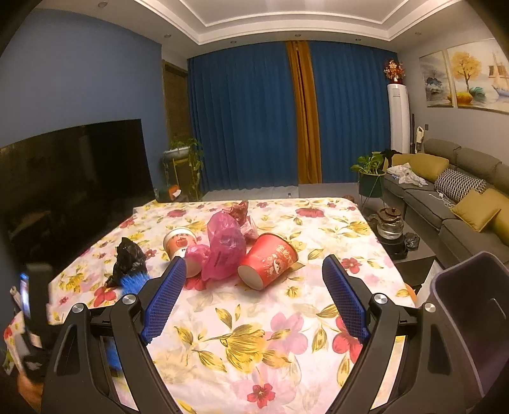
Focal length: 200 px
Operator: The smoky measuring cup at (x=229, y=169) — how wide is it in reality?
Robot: not in frame
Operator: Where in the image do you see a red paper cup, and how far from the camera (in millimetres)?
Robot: (x=269, y=260), 289 millimeters
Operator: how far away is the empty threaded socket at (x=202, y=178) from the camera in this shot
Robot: empty threaded socket not found
